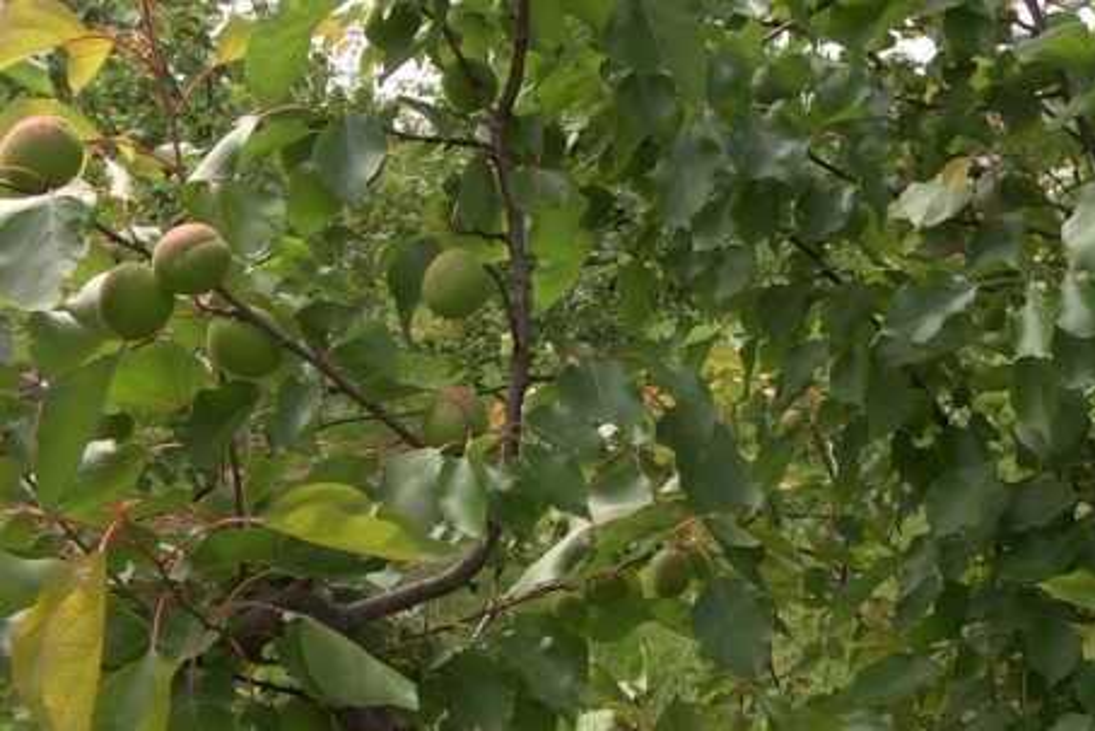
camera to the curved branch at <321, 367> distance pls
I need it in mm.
1330 mm

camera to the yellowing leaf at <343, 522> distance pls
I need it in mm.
1155 mm

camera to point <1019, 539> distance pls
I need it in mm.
1567 mm

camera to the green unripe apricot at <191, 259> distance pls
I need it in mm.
1240 mm

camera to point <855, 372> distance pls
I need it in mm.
1548 mm

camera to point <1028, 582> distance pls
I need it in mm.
1520 mm

